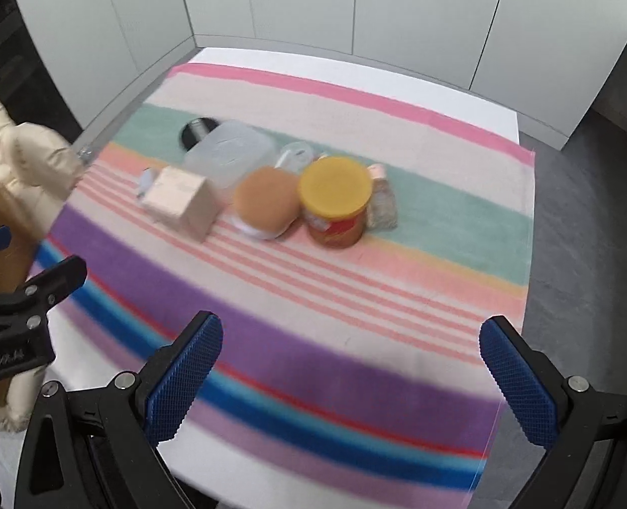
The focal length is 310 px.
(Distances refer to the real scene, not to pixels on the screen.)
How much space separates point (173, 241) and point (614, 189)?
1.467m

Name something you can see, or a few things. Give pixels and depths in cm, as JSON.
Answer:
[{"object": "box", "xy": [180, 202], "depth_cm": 24.7}]

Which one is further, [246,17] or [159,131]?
[246,17]

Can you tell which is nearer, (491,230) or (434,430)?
(434,430)

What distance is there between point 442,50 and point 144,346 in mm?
1128

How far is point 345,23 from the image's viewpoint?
897 mm

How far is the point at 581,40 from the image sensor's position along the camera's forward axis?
0.485 metres

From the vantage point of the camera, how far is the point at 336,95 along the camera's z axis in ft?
1.193

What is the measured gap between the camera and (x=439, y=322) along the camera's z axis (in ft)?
0.793

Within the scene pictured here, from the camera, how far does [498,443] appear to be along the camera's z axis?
1.812 ft

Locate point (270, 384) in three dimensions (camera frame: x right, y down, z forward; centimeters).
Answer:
(-3.7, 10.4, 23.2)

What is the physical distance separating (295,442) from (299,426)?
15mm

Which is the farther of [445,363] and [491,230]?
[491,230]

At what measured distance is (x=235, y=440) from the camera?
0.213m

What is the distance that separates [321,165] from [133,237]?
217 mm

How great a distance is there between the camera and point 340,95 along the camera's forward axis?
36.2 cm

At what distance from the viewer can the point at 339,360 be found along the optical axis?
237mm

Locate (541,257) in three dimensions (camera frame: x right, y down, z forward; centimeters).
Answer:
(65.8, 2.5, 72.3)
